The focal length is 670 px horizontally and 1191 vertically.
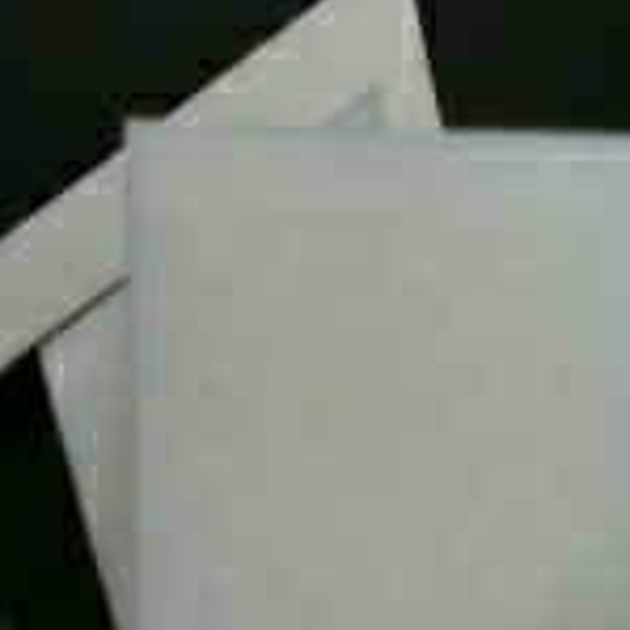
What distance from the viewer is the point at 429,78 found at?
216 mm

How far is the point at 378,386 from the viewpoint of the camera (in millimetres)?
75

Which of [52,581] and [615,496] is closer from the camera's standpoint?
[615,496]

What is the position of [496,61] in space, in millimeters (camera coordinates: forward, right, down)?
(238, 64, -51)

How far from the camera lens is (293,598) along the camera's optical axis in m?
0.075

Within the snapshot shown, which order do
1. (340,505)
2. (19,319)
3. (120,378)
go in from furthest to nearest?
(19,319), (120,378), (340,505)

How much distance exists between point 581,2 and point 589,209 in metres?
0.183

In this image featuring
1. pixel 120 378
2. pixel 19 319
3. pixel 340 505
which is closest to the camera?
pixel 340 505

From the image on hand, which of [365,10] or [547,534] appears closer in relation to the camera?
[547,534]

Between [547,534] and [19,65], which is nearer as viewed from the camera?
[547,534]

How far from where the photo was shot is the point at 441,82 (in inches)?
9.36

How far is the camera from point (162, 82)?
23.3cm

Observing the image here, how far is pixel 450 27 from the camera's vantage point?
0.237 metres

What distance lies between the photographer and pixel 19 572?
239 mm

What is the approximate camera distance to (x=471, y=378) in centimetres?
7.6

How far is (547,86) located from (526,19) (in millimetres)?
16

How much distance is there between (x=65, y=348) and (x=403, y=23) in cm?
14.0

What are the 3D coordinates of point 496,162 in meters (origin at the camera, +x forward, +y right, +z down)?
(0.074, 0.020, -0.010)

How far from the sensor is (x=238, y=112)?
209 mm

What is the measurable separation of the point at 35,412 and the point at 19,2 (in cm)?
8.0

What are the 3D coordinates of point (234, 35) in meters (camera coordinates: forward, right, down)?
(0.233, -0.028, -0.055)

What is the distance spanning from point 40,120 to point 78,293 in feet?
0.152

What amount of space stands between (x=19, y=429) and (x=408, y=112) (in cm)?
14.9
